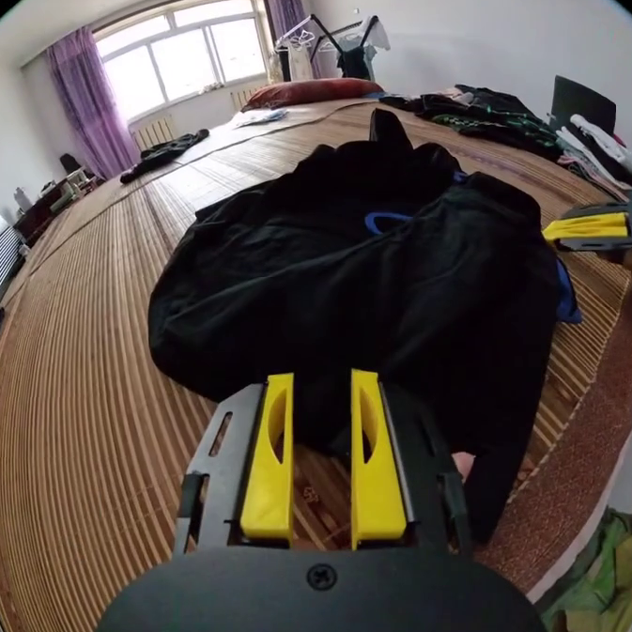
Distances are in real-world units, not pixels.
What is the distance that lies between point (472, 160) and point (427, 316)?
2.058 ft

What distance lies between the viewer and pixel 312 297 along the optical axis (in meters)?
0.269

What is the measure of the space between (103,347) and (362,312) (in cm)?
37.4

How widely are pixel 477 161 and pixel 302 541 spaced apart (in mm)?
831

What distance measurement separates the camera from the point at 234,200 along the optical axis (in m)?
0.456

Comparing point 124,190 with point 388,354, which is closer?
point 388,354

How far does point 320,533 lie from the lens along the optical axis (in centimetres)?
15.3

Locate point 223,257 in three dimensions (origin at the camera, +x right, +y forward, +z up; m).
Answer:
(-0.133, 0.378, 0.089)

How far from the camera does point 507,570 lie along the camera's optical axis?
10.3cm

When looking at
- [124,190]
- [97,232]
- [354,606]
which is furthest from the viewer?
[124,190]

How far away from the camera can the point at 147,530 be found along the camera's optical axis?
6.29 inches

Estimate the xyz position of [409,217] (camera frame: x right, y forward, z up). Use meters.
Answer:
(0.140, 0.386, 0.155)

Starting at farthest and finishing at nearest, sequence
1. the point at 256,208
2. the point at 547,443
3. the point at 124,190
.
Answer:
1. the point at 124,190
2. the point at 256,208
3. the point at 547,443

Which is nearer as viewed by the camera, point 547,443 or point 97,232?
point 547,443

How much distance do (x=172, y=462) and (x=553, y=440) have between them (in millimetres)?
363

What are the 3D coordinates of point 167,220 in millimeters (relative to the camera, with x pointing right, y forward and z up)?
(-344, 564, 240)

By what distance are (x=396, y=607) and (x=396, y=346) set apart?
0.211m

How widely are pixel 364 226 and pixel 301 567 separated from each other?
39.5 centimetres

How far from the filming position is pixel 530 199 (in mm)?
260

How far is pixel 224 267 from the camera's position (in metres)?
0.365

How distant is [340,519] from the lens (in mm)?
159

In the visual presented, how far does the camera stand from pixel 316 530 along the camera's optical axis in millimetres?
155

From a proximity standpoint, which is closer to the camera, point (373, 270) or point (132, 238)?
point (373, 270)
